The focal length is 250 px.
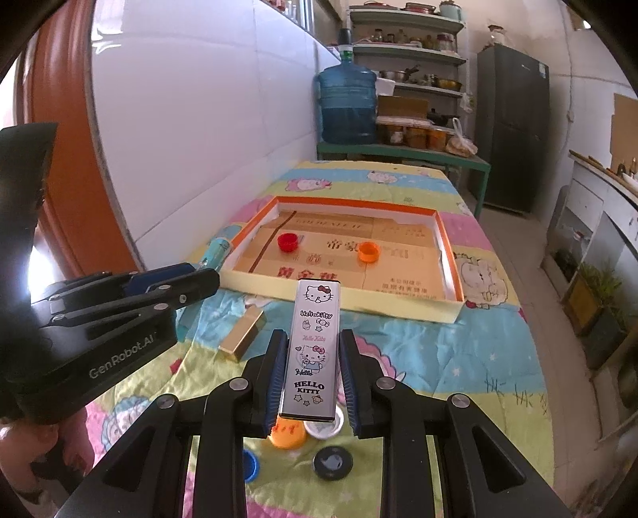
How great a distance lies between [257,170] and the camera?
22.19 inches

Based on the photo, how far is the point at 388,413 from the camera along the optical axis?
0.07m

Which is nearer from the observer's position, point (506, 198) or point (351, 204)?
point (351, 204)

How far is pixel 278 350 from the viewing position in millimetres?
103

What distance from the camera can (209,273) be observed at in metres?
0.15

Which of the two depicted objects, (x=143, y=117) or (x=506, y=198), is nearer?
(x=143, y=117)

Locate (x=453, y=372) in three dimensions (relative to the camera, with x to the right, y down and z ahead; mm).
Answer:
(132, 96, 194)

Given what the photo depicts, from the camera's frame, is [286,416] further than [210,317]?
No

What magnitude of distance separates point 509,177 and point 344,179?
1.86 m

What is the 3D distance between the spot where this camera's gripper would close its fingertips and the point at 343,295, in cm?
12.9

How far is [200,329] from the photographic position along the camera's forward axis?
0.25m

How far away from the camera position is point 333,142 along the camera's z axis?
1027 millimetres

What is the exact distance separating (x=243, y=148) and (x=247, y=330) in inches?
16.97

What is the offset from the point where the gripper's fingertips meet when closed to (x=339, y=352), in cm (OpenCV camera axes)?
(1.0, 0.2, -1.7)

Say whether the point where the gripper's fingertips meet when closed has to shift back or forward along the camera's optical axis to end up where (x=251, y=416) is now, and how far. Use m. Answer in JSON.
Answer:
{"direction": "back", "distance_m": 0.063}

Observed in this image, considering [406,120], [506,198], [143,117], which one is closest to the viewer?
[143,117]

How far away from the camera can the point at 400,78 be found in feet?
4.78

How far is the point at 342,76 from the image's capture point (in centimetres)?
80.9

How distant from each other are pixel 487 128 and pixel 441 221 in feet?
6.24

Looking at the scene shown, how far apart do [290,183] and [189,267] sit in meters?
0.50

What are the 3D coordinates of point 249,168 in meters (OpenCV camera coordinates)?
(-0.154, -0.244, 0.527)

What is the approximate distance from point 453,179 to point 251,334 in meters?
2.28

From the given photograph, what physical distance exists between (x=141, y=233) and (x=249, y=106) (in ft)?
1.28

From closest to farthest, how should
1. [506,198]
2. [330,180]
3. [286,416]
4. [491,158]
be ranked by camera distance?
1. [286,416]
2. [330,180]
3. [491,158]
4. [506,198]

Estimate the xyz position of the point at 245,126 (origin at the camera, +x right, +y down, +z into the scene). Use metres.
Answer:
(-0.158, -0.333, 0.473)

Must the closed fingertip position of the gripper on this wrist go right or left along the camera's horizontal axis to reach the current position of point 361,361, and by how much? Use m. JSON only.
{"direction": "right", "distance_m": 0.018}

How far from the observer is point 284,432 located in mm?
157
